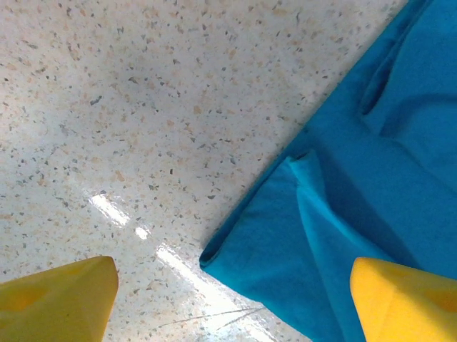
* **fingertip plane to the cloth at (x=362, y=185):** 8.2 cm
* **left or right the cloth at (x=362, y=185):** right
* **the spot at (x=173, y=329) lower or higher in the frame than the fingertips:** lower
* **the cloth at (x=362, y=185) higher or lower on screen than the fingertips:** higher
